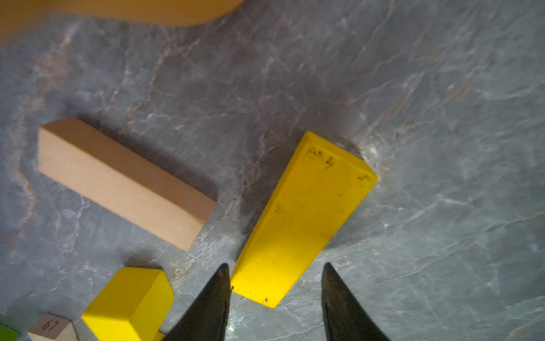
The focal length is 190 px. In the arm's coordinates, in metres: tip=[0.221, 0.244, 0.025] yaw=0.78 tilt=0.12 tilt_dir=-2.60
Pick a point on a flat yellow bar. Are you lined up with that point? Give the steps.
Flat yellow bar: at (304, 219)
Where the gripper would land: (275, 273)
Gap right in the picture ≈ 0.012 m
Gap up in the picture ≈ 0.033 m
Picture right, in the arm's axes = (cos(yaw), sin(yaw)) = (cos(0.78), sin(0.78)) = (0.711, 0.703)
Picture up, in the arm's axes = (-sin(yaw), cos(yaw)) = (-0.703, 0.711)
Move = gap right * picture right + gap up * picture up = 0.012 * (0.711, 0.703) + 0.033 * (-0.703, 0.711) = (-0.015, 0.032) m
New position = tip + move = (0.221, 0.244) + (-0.015, 0.032) = (0.206, 0.276) m
Length of the move = sqrt((-0.015)^2 + 0.032^2) = 0.035 m
Lined up (within 0.02 m)? 0.035 >= 0.02, so no
